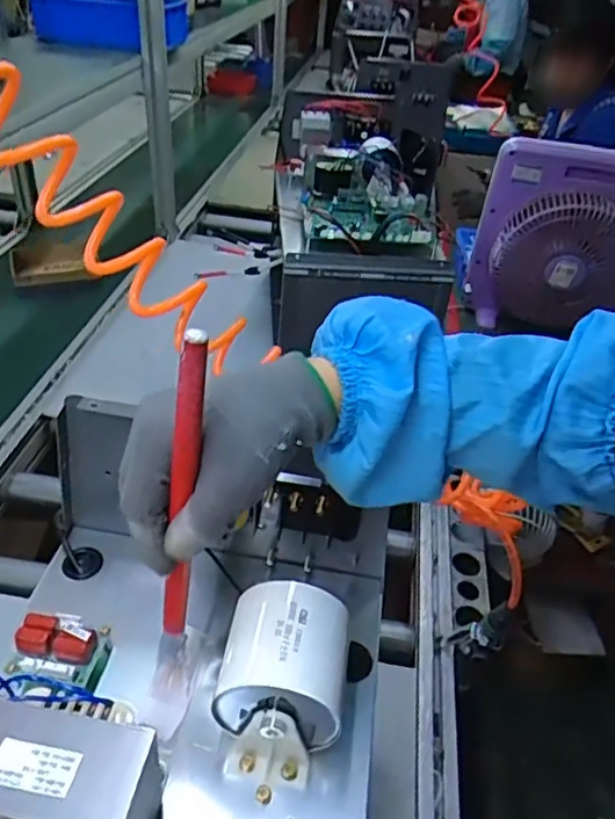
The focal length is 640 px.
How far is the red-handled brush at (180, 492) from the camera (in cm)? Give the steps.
Edges: (199, 330), (169, 700)
True size across the line of sight ≈ 20.3 cm
Size in the image = √((199 - 169)² + (700 - 330)²) = 371 px
Depth = focal length · true size / size in the image = 640 · 20.3 / 371 = 35.0 cm
